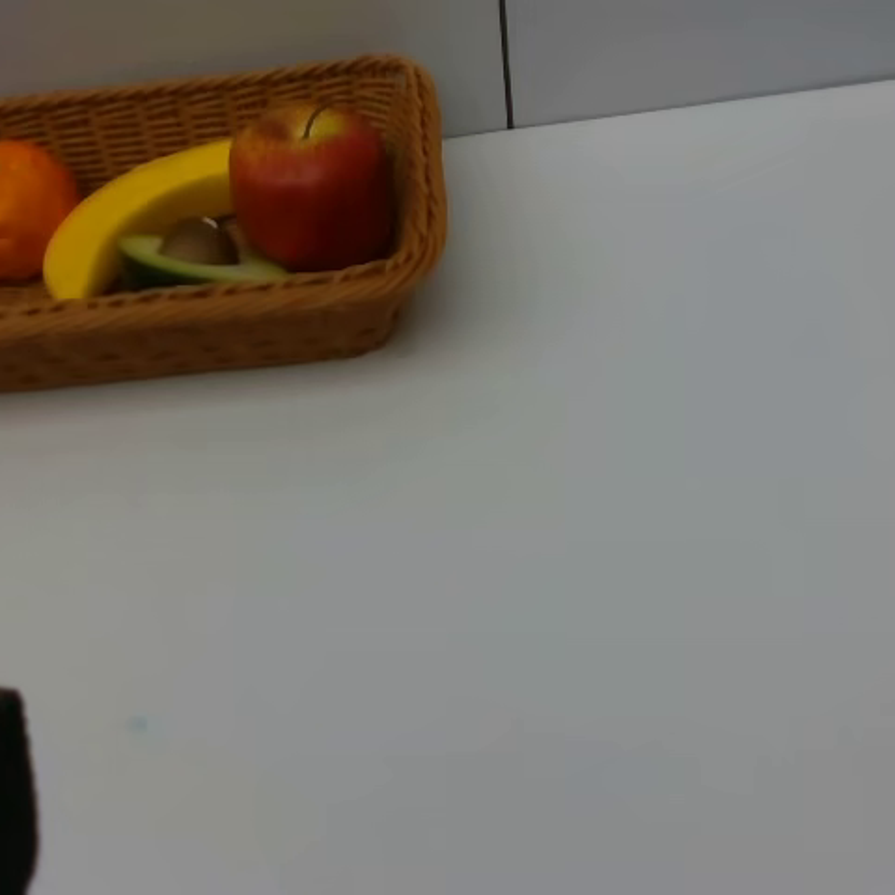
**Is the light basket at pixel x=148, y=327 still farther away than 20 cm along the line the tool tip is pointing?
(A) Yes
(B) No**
(A) Yes

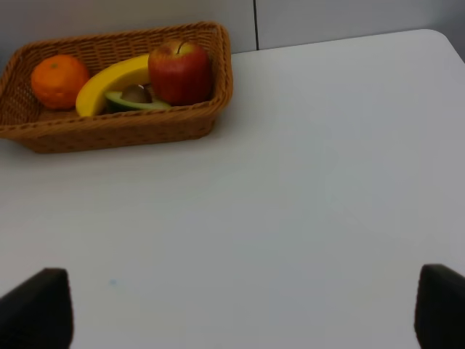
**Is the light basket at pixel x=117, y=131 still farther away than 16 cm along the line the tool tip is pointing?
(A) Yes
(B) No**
(A) Yes

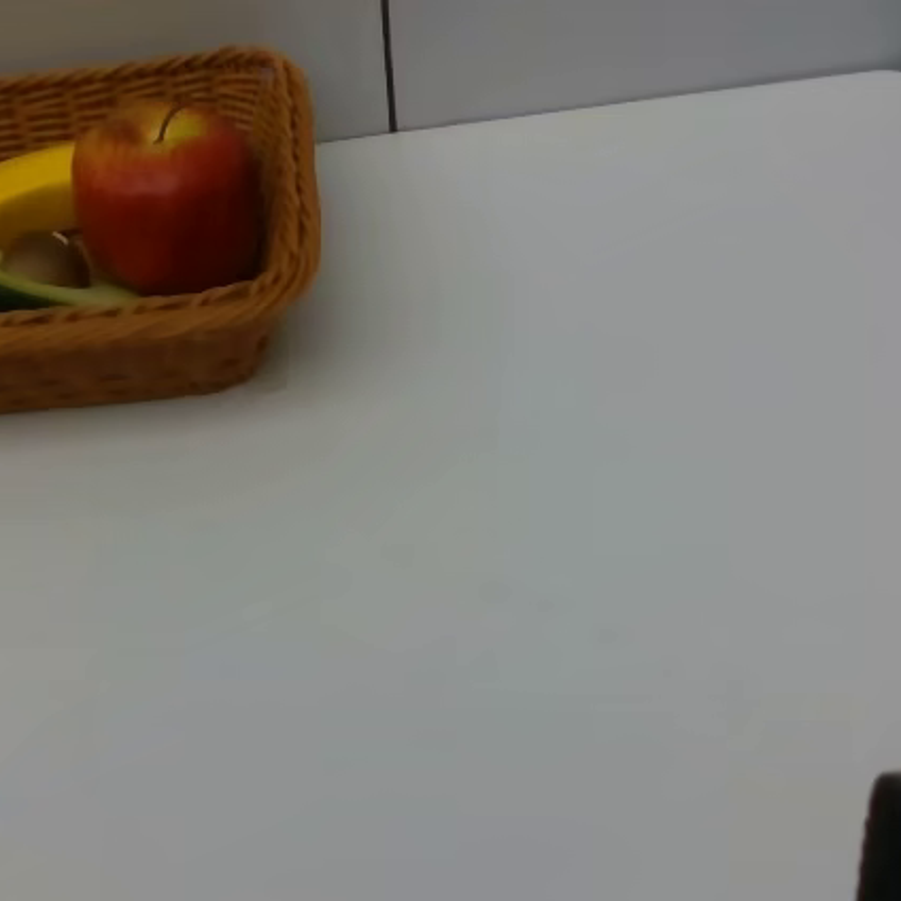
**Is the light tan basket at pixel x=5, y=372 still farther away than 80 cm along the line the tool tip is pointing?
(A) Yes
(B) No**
(B) No

